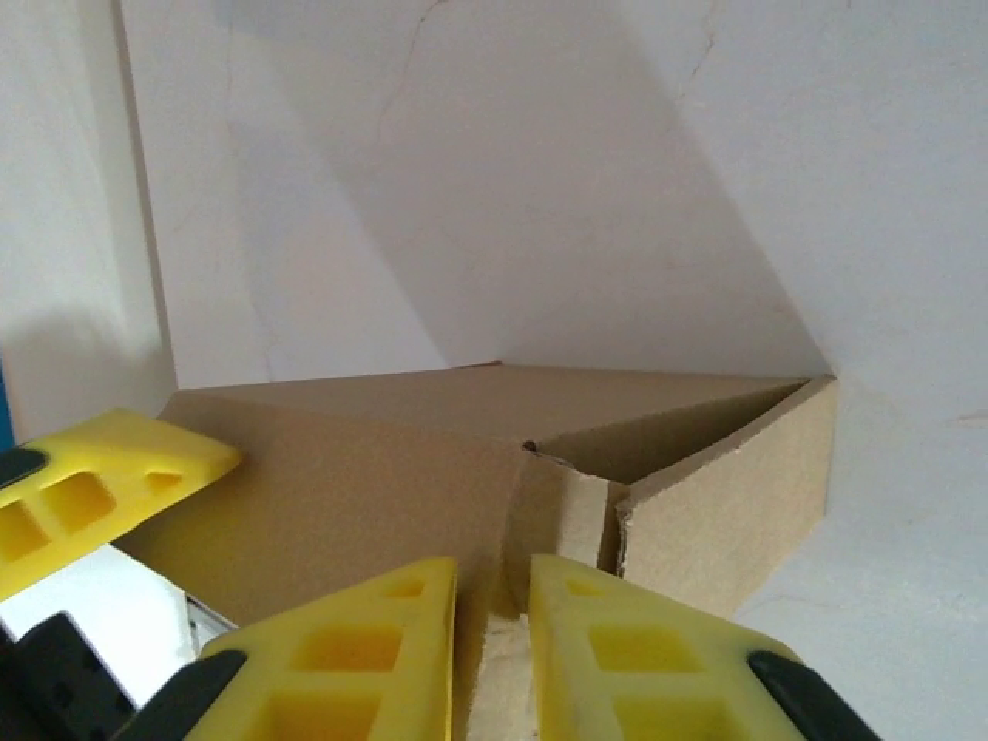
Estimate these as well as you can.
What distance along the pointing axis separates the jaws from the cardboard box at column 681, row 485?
Along the gripper's pointing direction, the cardboard box lies ahead of the fingertips by 0.025 m.
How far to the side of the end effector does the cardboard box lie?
I need to move sideways to line up with the cardboard box, and the move is 0.035 m right.
